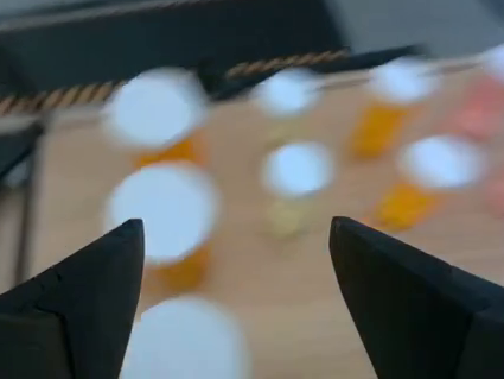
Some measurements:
Q: How far are the gripper fingertips from the white cap located at x=165, y=195? (Unit: mm) Number only.
A: 63
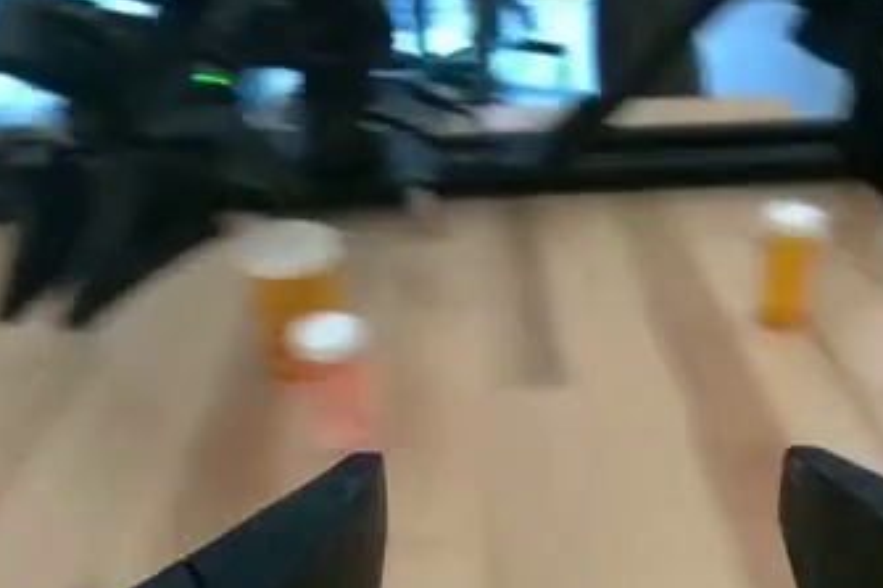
Q: How far are the gripper fingertips from the white cap located at x=328, y=333? (Unit: mm) Number only.
A: 241
